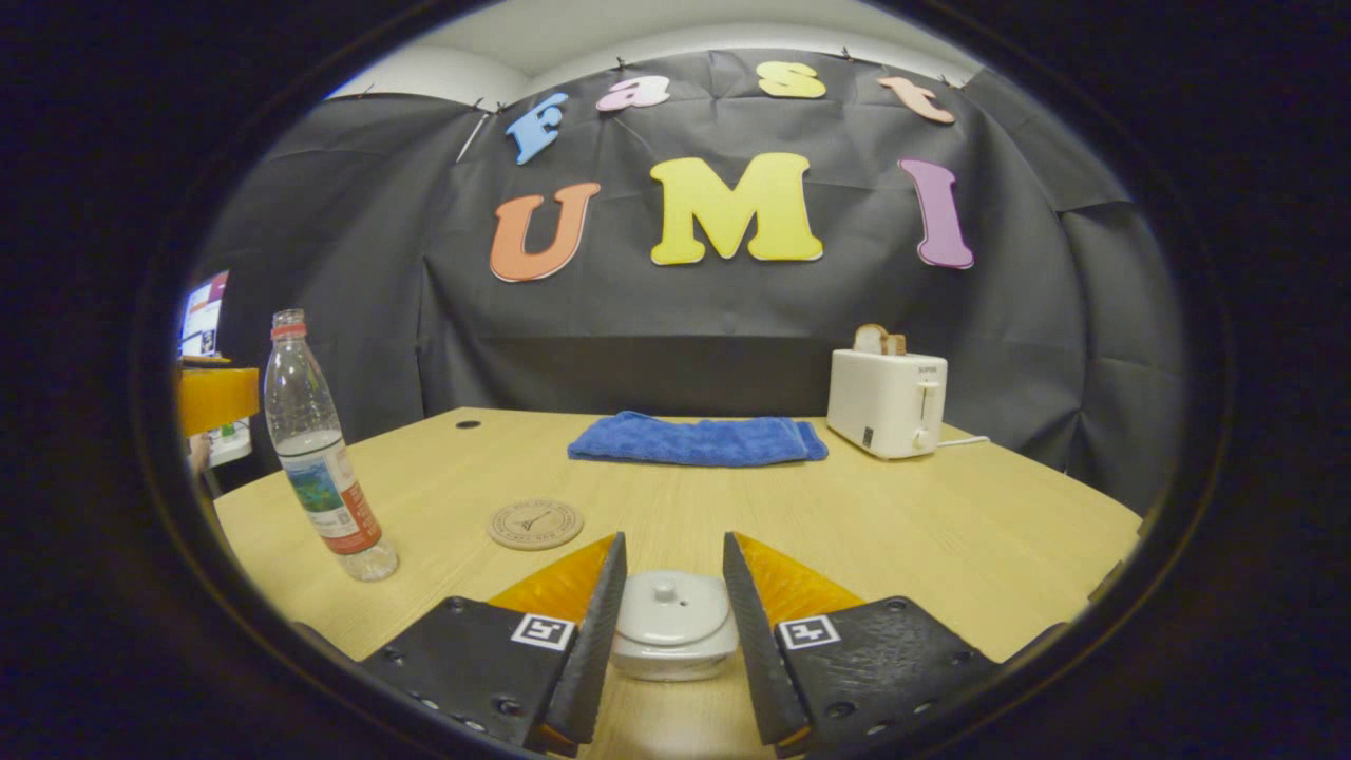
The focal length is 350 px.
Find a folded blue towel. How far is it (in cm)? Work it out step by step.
Location: (697, 438)
Opposite edges: (581, 435), (826, 445)
Size in the image = sqrt((826 - 581)^2 + (445 - 435)^2) = 245 px
Actual size ≈ 37.5 cm
Distance from the camera = focal length * actual size / size in the image = 350 * 37.5 / 245 = 53.6 cm
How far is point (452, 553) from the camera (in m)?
0.228
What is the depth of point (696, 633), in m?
0.093
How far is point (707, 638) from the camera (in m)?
0.093
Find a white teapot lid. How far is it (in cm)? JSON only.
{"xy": [670, 610], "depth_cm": 10.4}
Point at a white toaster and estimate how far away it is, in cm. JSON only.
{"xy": [887, 401], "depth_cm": 42.2}
